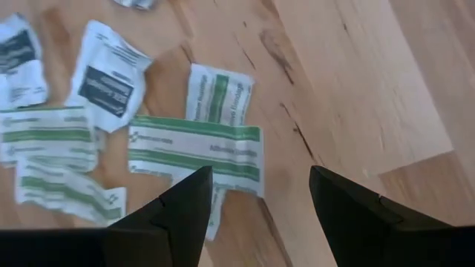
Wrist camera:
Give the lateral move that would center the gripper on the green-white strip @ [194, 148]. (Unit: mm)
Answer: left by 36 mm
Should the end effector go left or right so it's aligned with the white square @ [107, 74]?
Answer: left
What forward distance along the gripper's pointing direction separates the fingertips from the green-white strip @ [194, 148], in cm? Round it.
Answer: roughly 2 cm
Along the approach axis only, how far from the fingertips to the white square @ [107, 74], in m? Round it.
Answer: roughly 0.05 m
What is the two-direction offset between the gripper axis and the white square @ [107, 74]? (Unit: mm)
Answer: left by 89 mm / up by 39 mm
